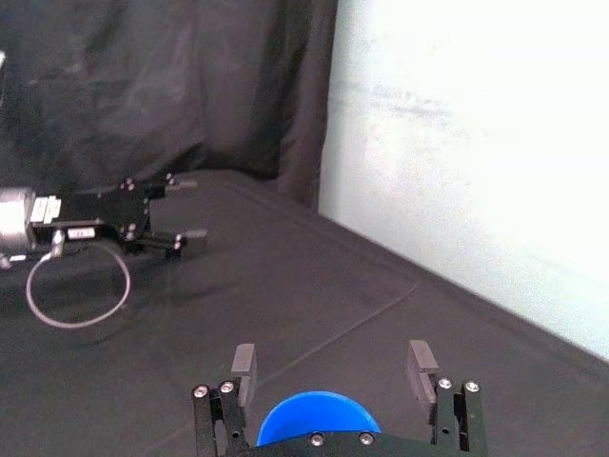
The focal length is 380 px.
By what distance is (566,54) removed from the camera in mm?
554

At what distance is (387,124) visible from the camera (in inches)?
33.20

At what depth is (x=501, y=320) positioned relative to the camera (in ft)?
1.39

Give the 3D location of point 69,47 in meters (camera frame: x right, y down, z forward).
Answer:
(-0.414, -0.326, 0.645)

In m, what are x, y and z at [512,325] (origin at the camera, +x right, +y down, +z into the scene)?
(0.228, 0.101, 0.417)

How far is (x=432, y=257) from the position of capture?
0.84m

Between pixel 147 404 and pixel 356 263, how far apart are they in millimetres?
312

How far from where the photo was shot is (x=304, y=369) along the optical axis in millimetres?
350

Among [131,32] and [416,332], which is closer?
[416,332]

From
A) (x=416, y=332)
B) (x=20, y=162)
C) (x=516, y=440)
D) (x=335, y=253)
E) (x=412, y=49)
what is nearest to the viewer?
(x=516, y=440)

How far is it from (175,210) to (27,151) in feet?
0.96

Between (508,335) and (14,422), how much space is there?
1.514ft

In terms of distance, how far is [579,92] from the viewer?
0.55m

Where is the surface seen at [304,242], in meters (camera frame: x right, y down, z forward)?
(-0.007, 0.012, 0.575)

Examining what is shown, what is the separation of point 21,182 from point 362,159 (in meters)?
0.71

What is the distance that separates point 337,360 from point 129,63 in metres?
0.66

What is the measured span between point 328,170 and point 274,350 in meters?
0.74

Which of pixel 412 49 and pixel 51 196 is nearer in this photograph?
pixel 51 196

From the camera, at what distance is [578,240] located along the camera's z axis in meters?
0.60

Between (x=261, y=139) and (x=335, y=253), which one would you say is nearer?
(x=335, y=253)

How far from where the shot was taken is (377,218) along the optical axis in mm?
944

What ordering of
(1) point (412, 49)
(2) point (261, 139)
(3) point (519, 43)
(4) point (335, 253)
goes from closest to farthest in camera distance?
(4) point (335, 253), (3) point (519, 43), (1) point (412, 49), (2) point (261, 139)

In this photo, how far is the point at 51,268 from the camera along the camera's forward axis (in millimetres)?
480
